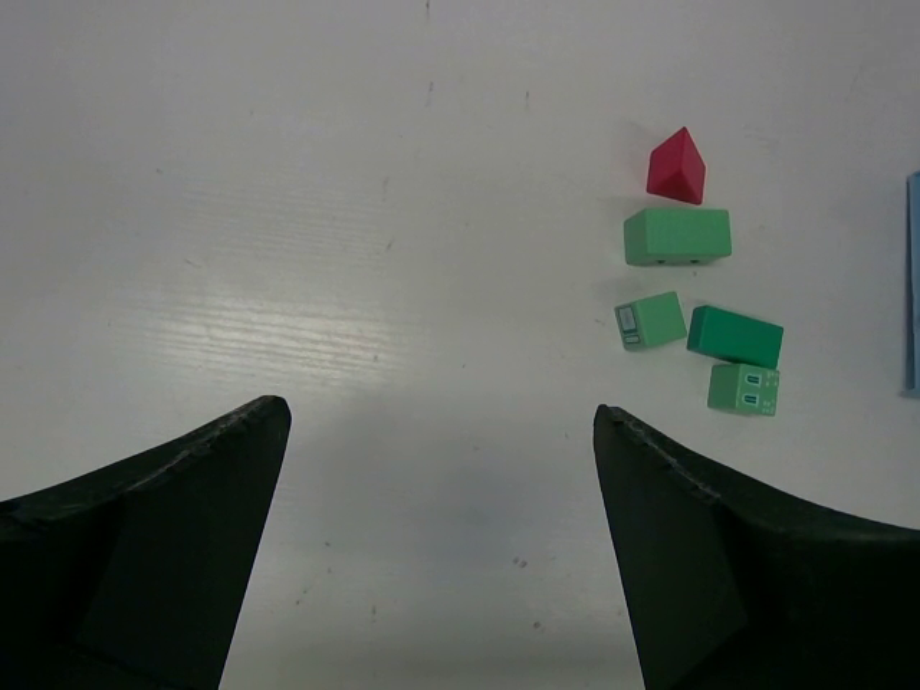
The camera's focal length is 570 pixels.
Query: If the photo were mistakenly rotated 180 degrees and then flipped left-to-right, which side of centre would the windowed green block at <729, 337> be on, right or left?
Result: right
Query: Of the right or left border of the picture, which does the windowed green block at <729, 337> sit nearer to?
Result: right
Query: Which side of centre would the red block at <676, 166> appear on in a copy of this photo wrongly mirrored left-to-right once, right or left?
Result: left
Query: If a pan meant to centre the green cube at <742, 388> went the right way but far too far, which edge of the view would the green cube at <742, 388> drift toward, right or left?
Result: left
